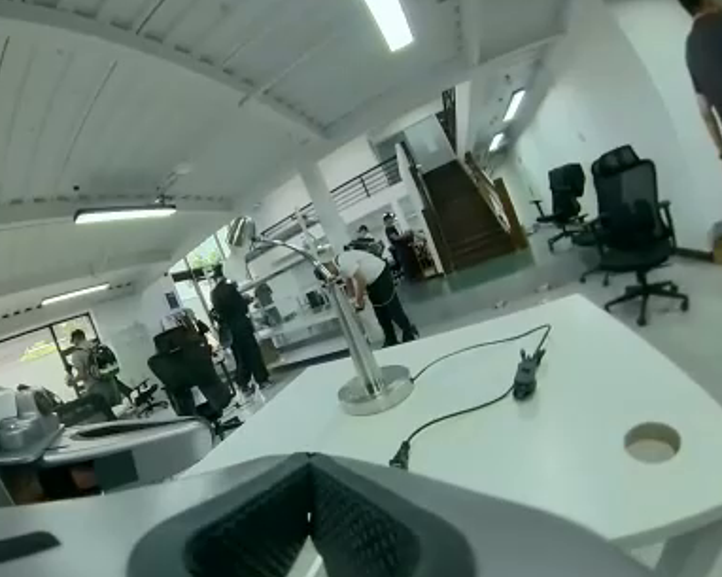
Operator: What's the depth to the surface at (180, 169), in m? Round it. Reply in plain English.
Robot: From where the picture was taken, the surface at (180, 169) is about 2.3 m away.
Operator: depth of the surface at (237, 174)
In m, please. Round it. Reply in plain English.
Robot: The distance between the lens and the surface at (237, 174) is 3.6 m.
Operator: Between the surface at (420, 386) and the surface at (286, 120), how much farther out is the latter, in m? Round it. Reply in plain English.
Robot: The front-to-back separation from the surface at (420, 386) back to the surface at (286, 120) is 2.1 m.
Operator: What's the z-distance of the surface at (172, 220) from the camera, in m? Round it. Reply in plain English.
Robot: Relative to the camera, the surface at (172, 220) sits at a depth of 3.7 m.
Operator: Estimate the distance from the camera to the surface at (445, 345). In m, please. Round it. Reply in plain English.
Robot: From where the picture was taken, the surface at (445, 345) is about 0.7 m away.
